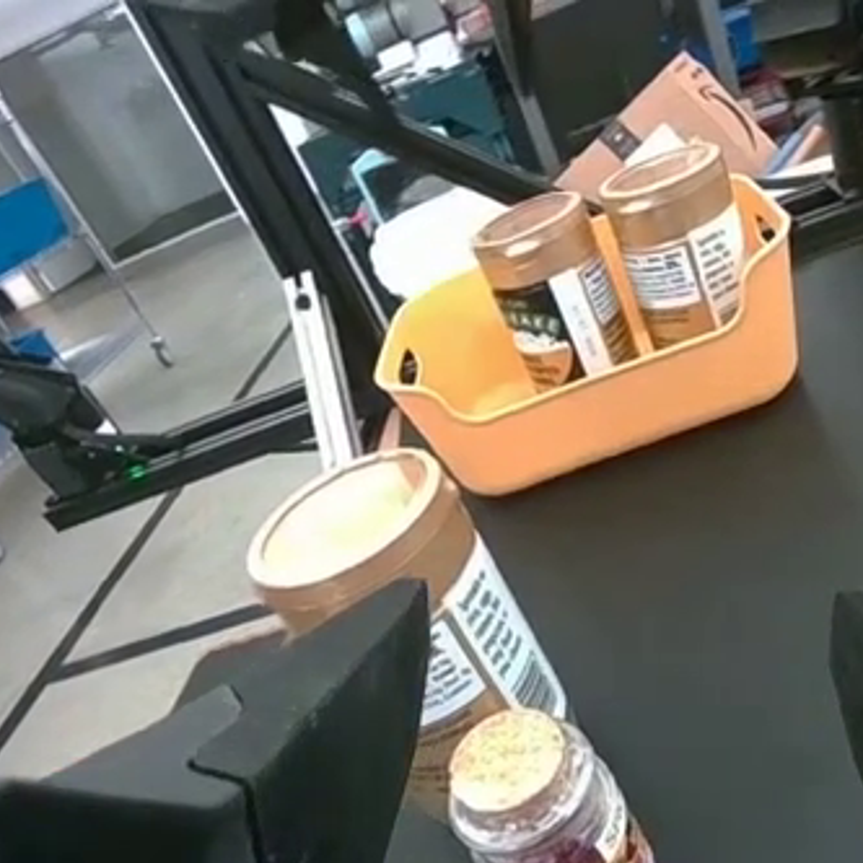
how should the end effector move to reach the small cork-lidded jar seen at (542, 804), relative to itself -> 1.4 cm left, 8.7 cm down and 6.0 cm forward, relative to the hand.
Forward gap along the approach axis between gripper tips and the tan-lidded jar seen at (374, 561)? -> 9.1 cm from the fingertips.
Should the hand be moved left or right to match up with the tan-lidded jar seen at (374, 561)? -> The tan-lidded jar seen at (374, 561)? left.
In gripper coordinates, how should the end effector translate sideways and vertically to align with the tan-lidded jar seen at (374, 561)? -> To center the tan-lidded jar seen at (374, 561) on the tool axis, the gripper moves 5.6 cm left and 3.9 cm down.
